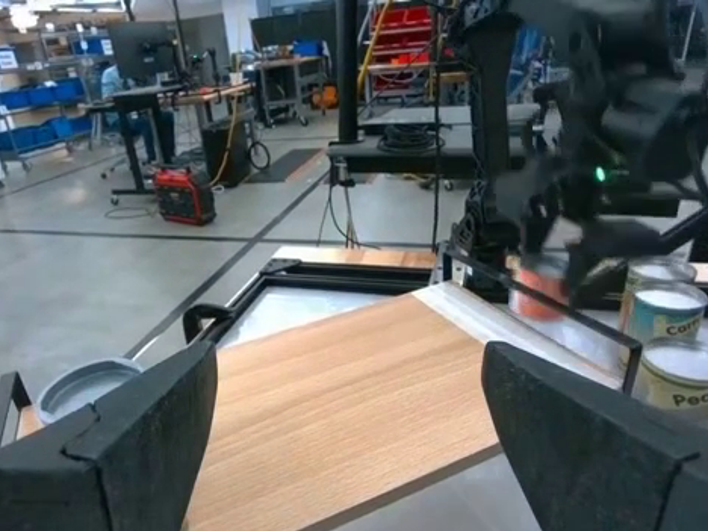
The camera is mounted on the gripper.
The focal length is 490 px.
Q: What move in the plane normal to the approach direction makes the tool tip face the can at 687,371 head-on?
(1) 12.3 in right; 6.3 in down
(2) 12.3 in left; 6.3 in down
(3) 12.3 in right; 6.3 in up
(4) 12.3 in left; 6.3 in up
A: 1
Q: How far does the hand need to go straight ahead to be even with the can at 687,371?
(1) 2.8 in
(2) 10.4 in
(3) 5.4 in
(4) 20.3 in
A: 2
